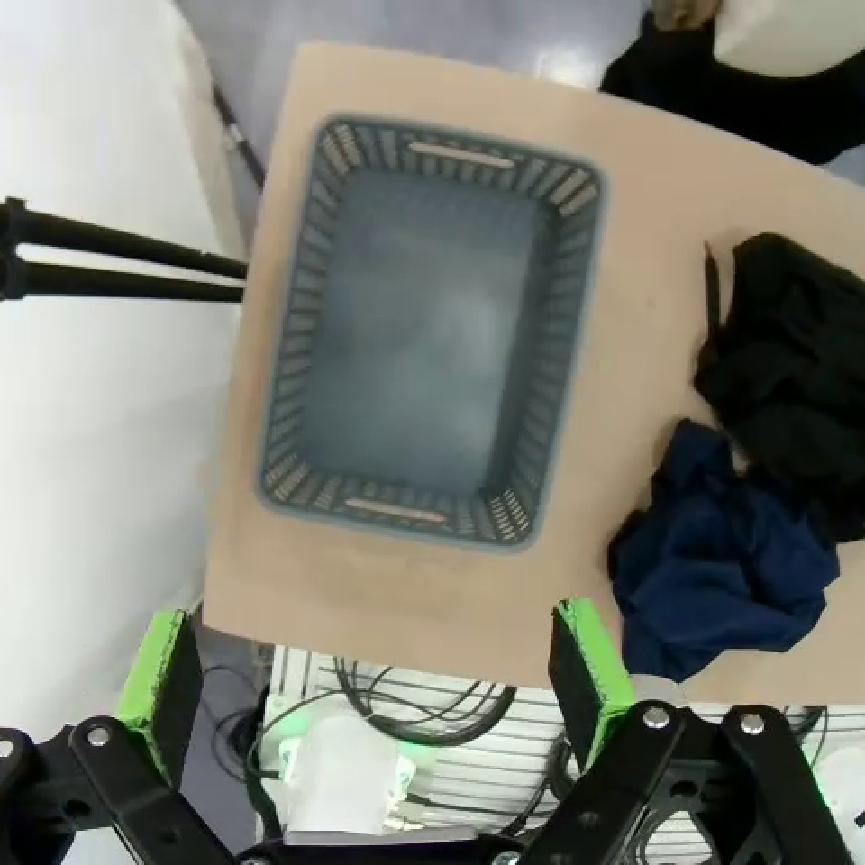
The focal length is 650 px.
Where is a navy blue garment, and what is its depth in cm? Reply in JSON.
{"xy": [719, 568], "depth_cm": 55.1}
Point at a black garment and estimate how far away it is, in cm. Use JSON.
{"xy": [842, 397], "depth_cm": 48.9}
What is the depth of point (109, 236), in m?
0.481
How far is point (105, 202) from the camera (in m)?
0.950
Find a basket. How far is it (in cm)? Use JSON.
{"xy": [446, 251], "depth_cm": 57.2}
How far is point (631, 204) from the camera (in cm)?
56.3
